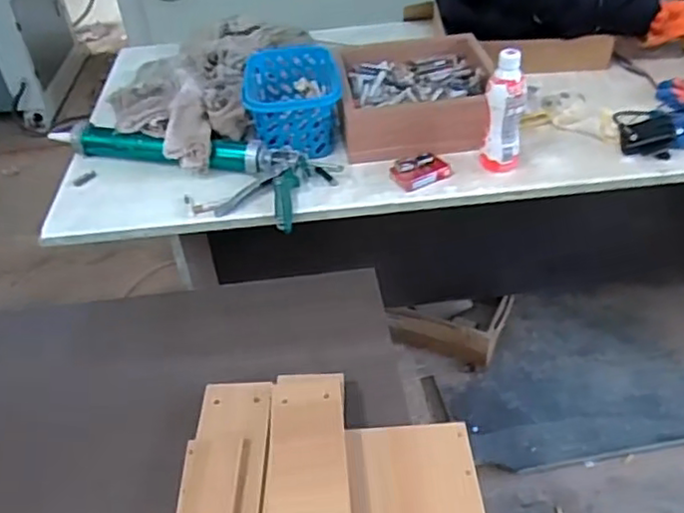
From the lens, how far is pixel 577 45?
4.476 ft

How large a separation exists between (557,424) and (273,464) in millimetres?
968

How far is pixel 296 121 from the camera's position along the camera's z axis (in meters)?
1.156

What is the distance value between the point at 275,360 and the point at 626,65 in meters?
0.943

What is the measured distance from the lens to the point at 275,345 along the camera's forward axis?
120.1 cm

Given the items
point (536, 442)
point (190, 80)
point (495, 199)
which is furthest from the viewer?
point (536, 442)

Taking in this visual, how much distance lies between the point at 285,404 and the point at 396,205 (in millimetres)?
373

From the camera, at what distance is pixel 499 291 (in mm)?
1997

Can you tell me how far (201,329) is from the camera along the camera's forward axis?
1.257 meters

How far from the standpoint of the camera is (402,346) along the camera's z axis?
1786 mm

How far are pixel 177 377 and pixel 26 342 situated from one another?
0.934ft

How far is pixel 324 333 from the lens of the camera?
119.1 centimetres

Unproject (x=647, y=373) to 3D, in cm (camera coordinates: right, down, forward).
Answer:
(78.2, 30.0, 167.2)

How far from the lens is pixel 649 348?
1.715m

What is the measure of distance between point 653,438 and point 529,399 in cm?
29.8

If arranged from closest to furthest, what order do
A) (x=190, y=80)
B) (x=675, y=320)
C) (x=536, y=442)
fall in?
(x=190, y=80) < (x=536, y=442) < (x=675, y=320)

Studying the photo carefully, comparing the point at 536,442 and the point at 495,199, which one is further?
the point at 536,442

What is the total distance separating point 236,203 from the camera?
1.070 meters

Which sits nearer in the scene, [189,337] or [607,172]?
[607,172]

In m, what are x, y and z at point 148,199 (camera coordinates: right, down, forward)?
(-0.329, -0.097, 1.109)

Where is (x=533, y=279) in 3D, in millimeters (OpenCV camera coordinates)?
(582, 71, 1980)

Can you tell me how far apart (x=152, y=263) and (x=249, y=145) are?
1.093m
